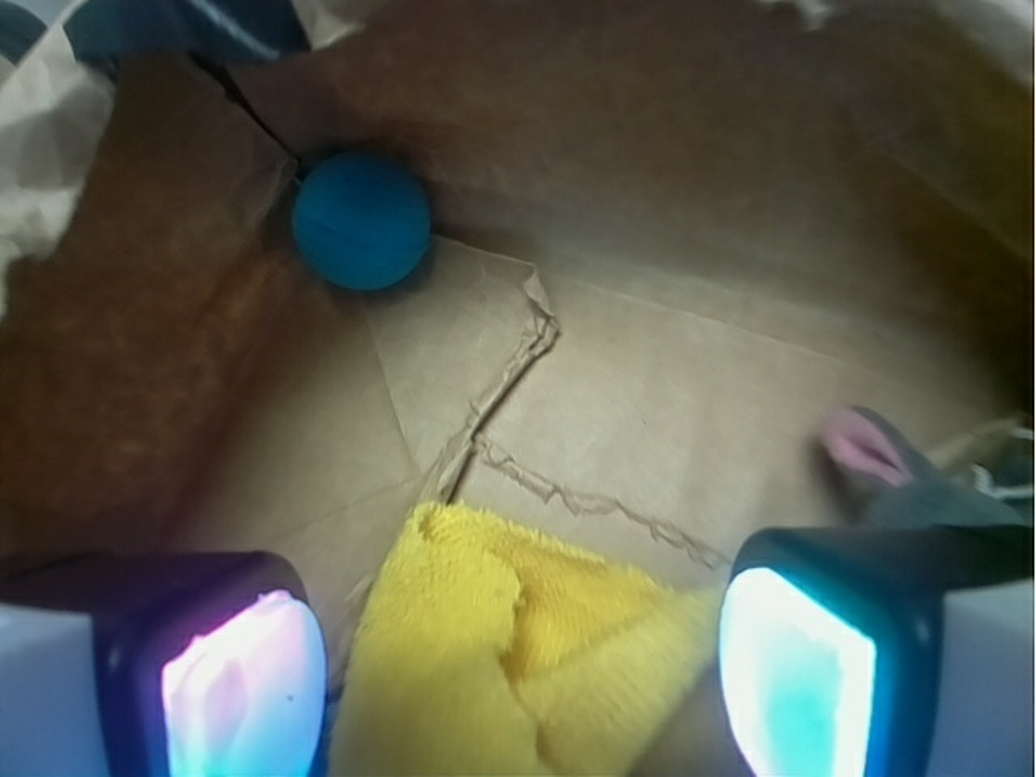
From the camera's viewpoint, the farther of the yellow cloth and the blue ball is the blue ball.
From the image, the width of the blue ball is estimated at 1.6in.
